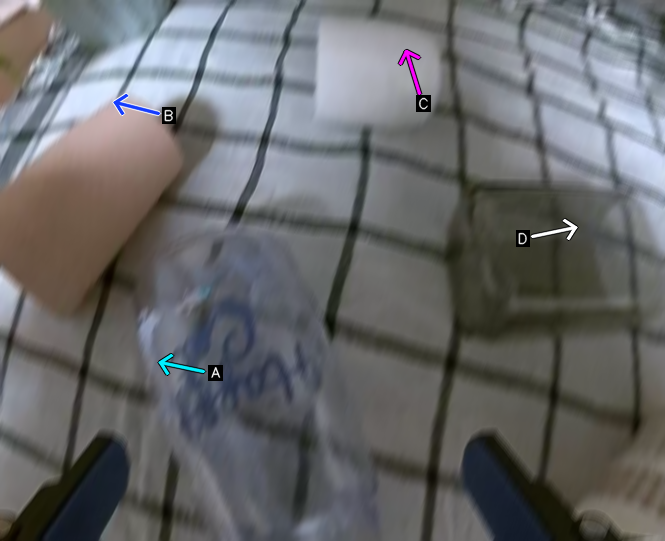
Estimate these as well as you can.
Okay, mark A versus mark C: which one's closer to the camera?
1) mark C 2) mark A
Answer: 2)
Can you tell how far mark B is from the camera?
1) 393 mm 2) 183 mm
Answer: 2)
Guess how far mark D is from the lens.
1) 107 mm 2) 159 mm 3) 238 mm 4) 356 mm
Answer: 2)
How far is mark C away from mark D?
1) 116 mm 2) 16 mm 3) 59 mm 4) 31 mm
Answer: 1)
